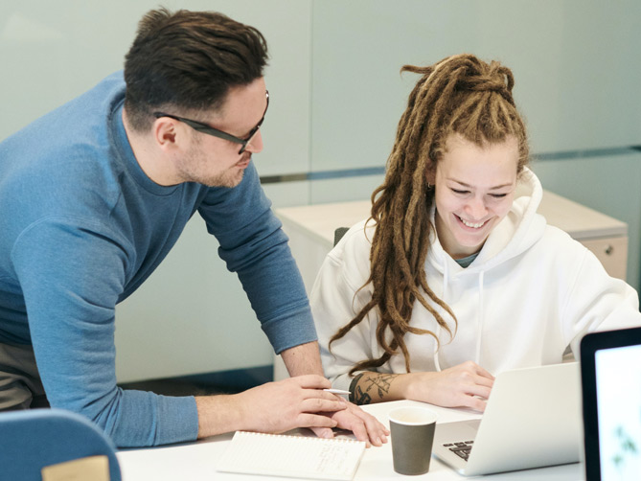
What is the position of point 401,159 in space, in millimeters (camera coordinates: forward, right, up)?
(2107, 133, 132)

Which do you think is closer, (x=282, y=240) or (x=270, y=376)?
(x=282, y=240)

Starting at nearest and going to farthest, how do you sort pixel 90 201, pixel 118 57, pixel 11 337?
1. pixel 90 201
2. pixel 11 337
3. pixel 118 57

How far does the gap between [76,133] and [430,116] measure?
60 cm

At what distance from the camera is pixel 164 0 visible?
10.9 ft

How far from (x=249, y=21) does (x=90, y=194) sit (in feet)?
6.11

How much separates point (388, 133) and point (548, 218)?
0.51 m

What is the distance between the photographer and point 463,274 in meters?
2.13

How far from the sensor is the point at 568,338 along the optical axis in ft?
7.15

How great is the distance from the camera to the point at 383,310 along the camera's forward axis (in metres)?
2.13

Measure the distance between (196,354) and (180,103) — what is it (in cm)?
207

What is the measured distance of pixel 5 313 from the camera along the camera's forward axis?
6.43 ft

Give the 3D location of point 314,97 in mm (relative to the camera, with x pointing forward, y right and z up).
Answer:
(3581, -16, 396)

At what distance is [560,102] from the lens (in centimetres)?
381

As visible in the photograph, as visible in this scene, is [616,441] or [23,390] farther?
[23,390]

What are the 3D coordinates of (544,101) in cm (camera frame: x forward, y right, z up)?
(379, 66, 41)

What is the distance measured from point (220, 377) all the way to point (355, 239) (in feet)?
5.38

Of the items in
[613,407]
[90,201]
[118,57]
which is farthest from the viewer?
[118,57]

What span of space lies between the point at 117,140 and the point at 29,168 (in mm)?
126

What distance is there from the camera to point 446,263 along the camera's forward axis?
214 centimetres

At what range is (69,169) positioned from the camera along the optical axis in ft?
5.53

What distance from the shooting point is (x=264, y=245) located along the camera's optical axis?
2119mm

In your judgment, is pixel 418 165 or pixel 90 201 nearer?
pixel 90 201
